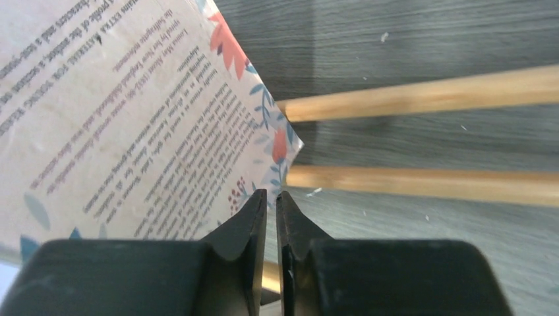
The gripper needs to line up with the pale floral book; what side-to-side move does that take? left: 5.0 centimeters
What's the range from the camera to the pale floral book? 11.7 centimeters
